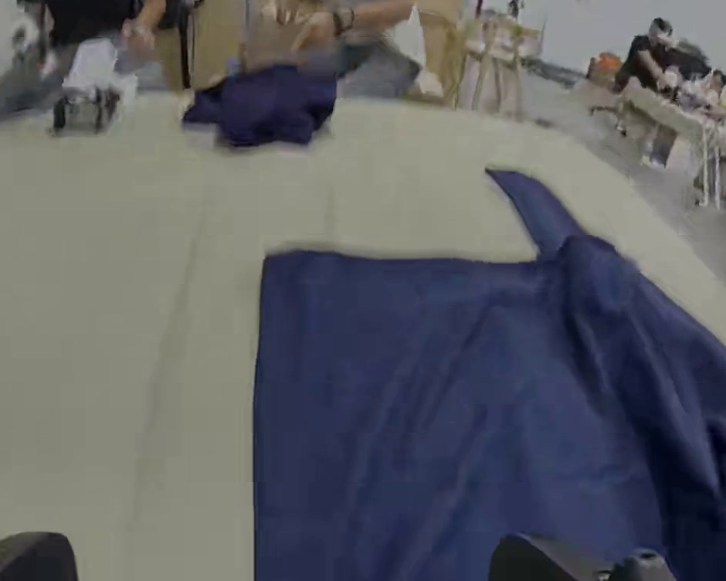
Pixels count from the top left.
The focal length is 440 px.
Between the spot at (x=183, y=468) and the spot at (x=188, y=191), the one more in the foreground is the spot at (x=183, y=468).
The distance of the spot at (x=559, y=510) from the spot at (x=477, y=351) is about 16.1cm.
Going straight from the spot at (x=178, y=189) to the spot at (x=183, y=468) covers 44.3cm.
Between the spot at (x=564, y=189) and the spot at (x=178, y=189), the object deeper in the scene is the spot at (x=564, y=189).
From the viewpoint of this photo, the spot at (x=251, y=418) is 32.0cm away.
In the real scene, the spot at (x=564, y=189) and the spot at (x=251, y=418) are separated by 74.2cm, point to point.
